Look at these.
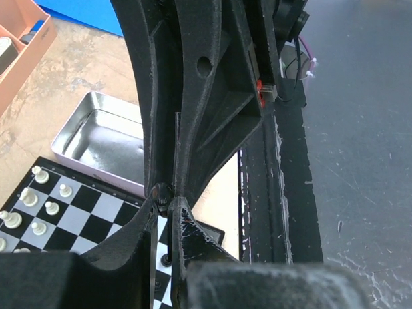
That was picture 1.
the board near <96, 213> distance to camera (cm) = 36.7
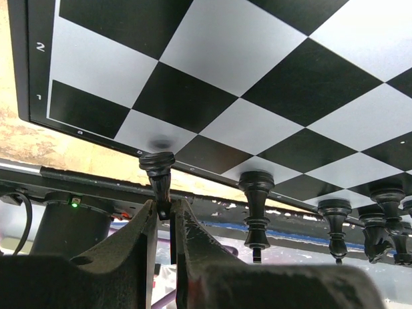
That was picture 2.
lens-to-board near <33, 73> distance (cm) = 10.2
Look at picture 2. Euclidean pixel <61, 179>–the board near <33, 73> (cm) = 16.6
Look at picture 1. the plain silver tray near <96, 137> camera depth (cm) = 43.7
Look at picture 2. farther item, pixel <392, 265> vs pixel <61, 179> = pixel <392, 265>
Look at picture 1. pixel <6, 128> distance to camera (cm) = 41.9
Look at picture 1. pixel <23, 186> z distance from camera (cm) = 36.7
